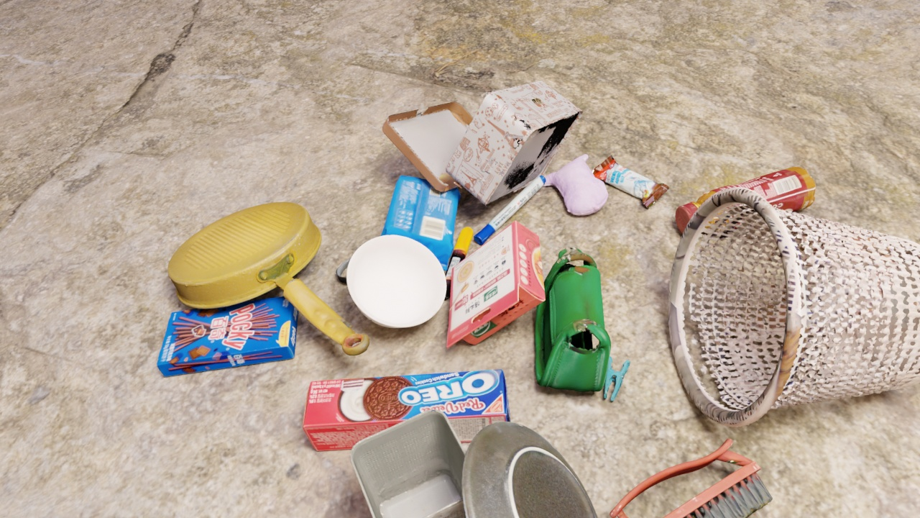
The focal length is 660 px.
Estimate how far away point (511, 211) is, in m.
0.91
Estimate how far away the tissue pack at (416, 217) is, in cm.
88.2
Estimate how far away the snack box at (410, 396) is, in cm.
68.1
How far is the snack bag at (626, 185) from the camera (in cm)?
93.5
